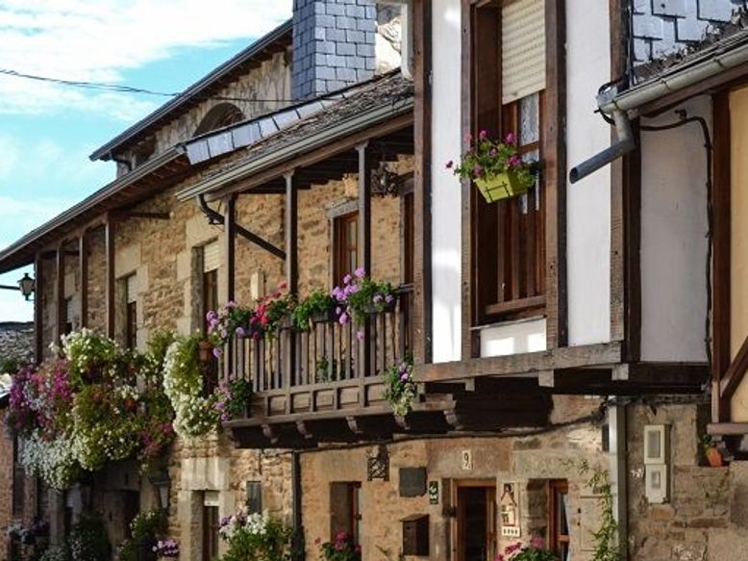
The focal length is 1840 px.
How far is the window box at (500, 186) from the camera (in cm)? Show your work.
Edge pixels: (478, 191), (534, 177)
Real size: about 36.4 cm
Size in pixels = sqrt((534 - 478)^2 + (191 - 177)^2) = 58 px
Distance from the camera = focal length * real size / size in pixels = 1840 * 36.4 / 58 = 1154.8 cm
